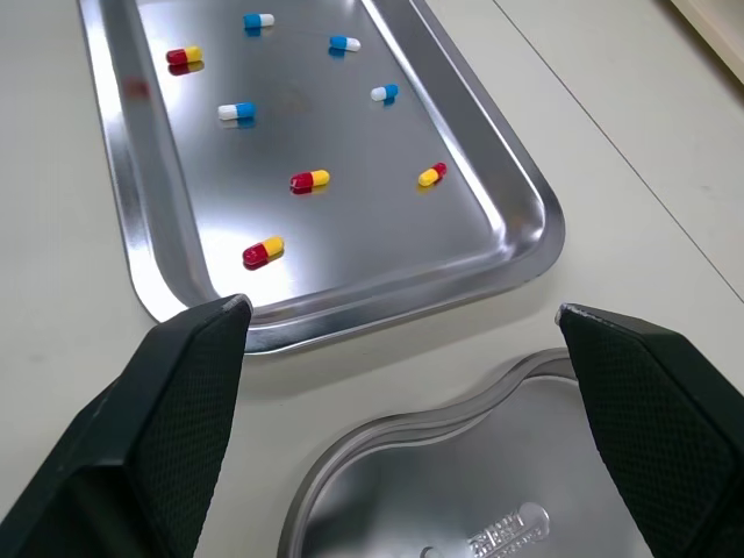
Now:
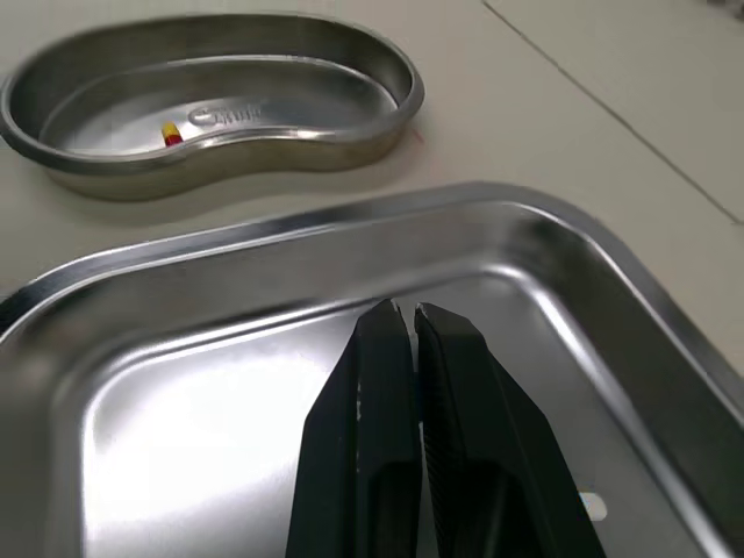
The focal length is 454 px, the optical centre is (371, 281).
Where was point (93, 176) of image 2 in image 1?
out of view
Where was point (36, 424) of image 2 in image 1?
out of view
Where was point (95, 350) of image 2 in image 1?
out of view
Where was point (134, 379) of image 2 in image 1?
out of view
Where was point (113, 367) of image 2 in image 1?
out of view
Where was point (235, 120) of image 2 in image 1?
out of view
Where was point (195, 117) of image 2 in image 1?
out of view
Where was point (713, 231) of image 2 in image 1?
out of view
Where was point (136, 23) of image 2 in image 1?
out of view
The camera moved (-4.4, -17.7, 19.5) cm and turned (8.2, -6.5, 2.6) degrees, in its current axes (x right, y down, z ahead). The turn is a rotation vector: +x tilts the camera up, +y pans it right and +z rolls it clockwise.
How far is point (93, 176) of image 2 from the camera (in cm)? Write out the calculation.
In image 1: out of view, so can't triangulate
Depth by eye ≈ 16.1 cm
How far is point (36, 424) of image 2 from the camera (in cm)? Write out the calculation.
In image 1: out of view, so can't triangulate
Depth by eye ≈ 11.7 cm
